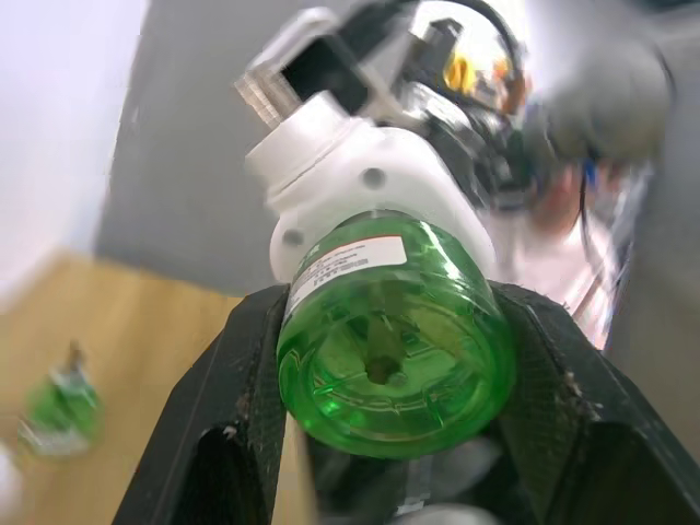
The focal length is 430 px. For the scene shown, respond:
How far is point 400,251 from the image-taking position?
0.257 feet

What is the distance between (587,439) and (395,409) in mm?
35

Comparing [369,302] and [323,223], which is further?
[323,223]

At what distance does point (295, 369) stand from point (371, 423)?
2.1 centimetres

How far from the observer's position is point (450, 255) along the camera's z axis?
83mm

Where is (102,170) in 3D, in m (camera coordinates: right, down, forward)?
(-0.360, -0.134, 0.621)

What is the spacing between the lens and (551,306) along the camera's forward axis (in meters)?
0.077

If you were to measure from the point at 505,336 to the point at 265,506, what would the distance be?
4.8 cm

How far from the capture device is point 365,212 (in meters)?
0.098

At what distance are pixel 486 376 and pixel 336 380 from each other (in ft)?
0.089

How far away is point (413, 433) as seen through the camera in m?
0.086

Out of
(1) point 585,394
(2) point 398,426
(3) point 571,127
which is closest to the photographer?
(1) point 585,394

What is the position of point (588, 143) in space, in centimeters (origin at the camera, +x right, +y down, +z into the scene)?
(14.8, -7.5, 27.1)

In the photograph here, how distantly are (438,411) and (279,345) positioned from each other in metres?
0.033

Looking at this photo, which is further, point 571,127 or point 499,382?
point 571,127

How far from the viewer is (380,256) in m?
0.077

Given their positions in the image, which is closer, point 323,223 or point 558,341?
point 558,341

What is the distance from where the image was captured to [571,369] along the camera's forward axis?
63 mm

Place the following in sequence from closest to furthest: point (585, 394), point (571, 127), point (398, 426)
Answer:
point (585, 394) → point (398, 426) → point (571, 127)

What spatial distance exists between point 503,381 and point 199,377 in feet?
0.169

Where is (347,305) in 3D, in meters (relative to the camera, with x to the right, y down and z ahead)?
(-0.001, 0.007, 0.072)

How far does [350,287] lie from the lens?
71mm

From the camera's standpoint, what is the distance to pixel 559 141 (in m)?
0.279
